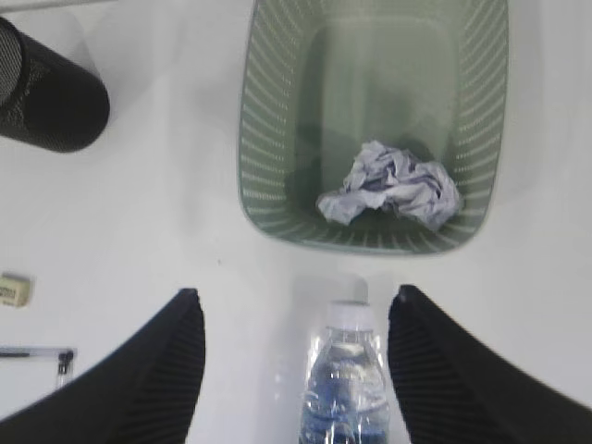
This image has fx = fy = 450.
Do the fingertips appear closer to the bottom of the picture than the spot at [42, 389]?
No.
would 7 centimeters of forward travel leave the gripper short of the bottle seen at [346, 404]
Yes
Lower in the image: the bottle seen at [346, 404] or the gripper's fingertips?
The bottle seen at [346, 404] is lower in the image.
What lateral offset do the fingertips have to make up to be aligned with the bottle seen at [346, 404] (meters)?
The left-right offset of the bottle seen at [346, 404] with respect to the end effector is 0.036 meters to the right.
